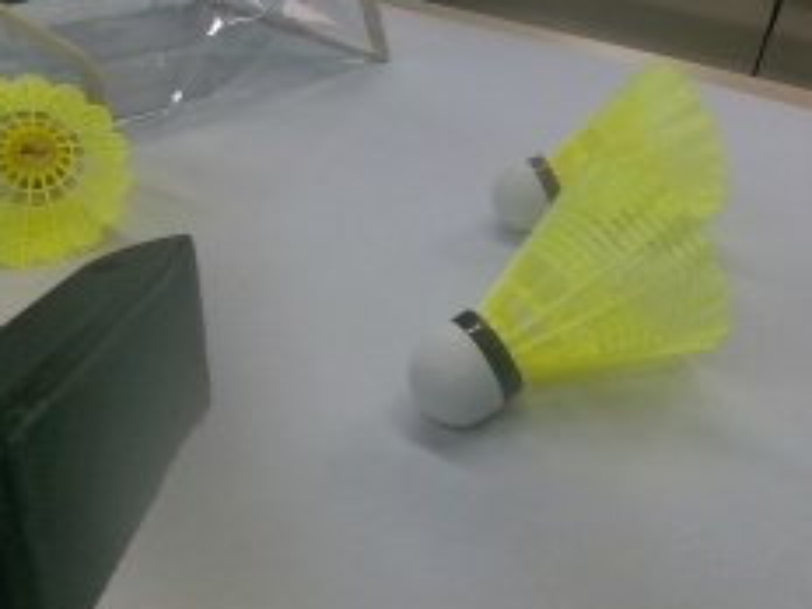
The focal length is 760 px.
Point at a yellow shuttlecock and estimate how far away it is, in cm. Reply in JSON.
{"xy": [19, 169], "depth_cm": 25.7}
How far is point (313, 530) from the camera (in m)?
0.17
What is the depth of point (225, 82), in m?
0.42
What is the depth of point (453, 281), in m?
0.26
